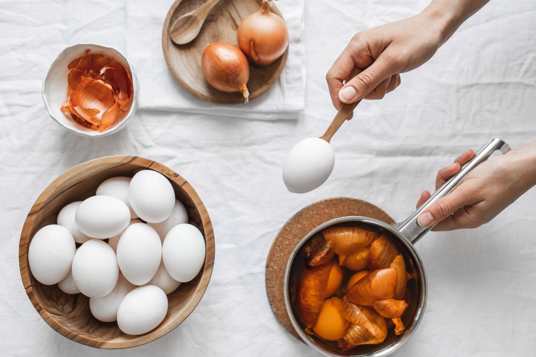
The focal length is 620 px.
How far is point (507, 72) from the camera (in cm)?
76.7
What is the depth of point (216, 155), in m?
0.72
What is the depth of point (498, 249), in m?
0.75
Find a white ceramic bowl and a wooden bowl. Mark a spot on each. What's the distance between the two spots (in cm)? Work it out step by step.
White ceramic bowl: pixel (61, 85), depth ≈ 68.2 cm
Wooden bowl: pixel (78, 305), depth ≈ 63.9 cm
Gap in the image plane ≈ 23.6 cm
Depth gap = 68.2 − 63.9 = 4.3 cm
Straight-line distance = √(gap in the image plane² + depth gap²) = √(23.6² + 4.3²) = 24.0 cm
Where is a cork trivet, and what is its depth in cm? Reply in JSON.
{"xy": [299, 232], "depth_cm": 70.9}
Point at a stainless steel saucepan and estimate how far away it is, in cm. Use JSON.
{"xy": [410, 255], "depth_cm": 64.6}
